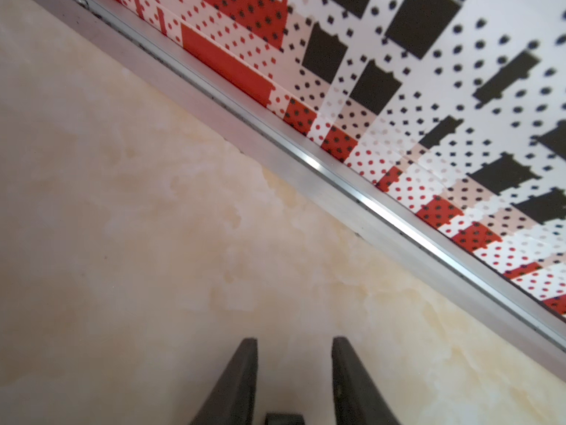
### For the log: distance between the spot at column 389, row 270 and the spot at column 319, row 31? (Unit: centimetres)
Approximately 12.2 centimetres.

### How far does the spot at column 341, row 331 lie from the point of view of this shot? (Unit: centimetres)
Approximately 11.3 centimetres.

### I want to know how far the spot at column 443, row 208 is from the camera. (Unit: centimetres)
Approximately 16.7 centimetres.

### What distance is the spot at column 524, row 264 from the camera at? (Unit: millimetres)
Approximately 164 millimetres.

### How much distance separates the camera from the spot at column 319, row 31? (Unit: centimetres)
Approximately 12.5 centimetres.

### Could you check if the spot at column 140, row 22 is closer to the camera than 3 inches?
No.

